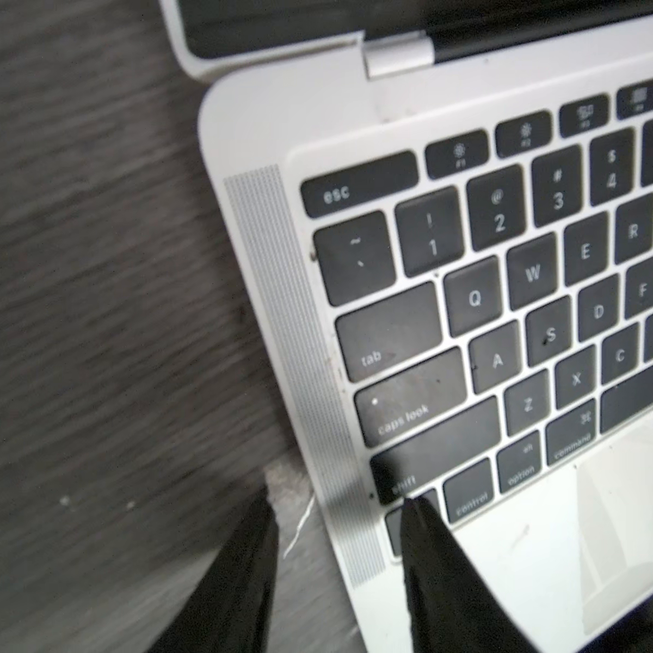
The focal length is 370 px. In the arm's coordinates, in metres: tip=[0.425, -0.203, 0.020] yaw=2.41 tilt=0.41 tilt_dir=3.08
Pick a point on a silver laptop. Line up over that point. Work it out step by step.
Silver laptop: at (531, 198)
Going straight down, the gripper lands at: (333, 520)
Offset right in the picture ~ 0.051 m
Offset up in the picture ~ 0.077 m
Picture right, in the arm's axes = (cos(yaw), sin(yaw)) = (cos(2.41), sin(2.41)) = (-0.744, 0.668)
Picture up, in the arm's axes = (-sin(yaw), cos(yaw)) = (-0.668, -0.744)
Move = offset right * picture right + offset up * picture up = 0.051 * (-0.744, 0.668) + 0.077 * (-0.668, -0.744) = (-0.089, -0.023) m
Target = tip + move = (0.425, -0.203) + (-0.089, -0.023) = (0.336, -0.226) m
Distance to move = sqrt((-0.089)**2 + (-0.023)**2) = 0.092 m
Lined up before moving (within 0.02 m)? 0.092 >= 0.02, so no
